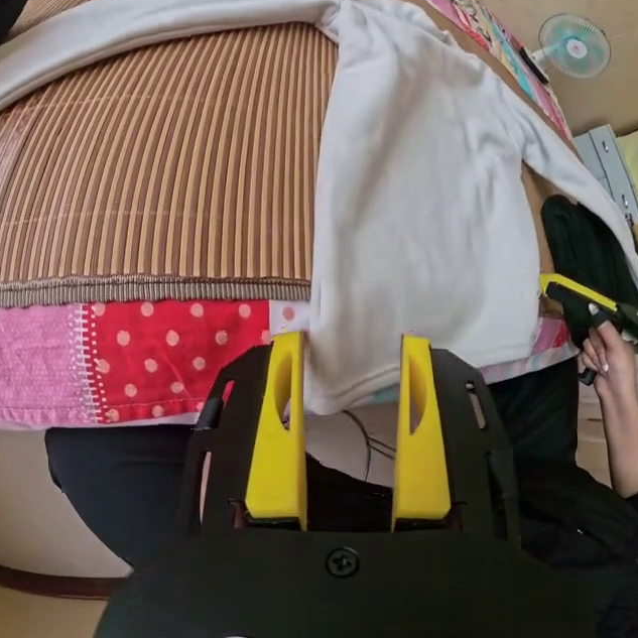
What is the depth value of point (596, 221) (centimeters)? Point (596, 221) lies at roughly 47.8 cm from the camera.
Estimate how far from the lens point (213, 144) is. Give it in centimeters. Seen from the camera, point (213, 144) lies at a depth of 22.9 cm.
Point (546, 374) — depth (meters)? Looking through the camera, point (546, 374) is about 0.609 m away.
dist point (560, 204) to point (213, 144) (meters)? The straight-line distance between point (560, 204) and point (213, 144) is 0.799 m.
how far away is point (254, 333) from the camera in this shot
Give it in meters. Looking through the camera, point (254, 333) is about 0.239 m away.
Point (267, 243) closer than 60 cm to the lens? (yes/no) yes
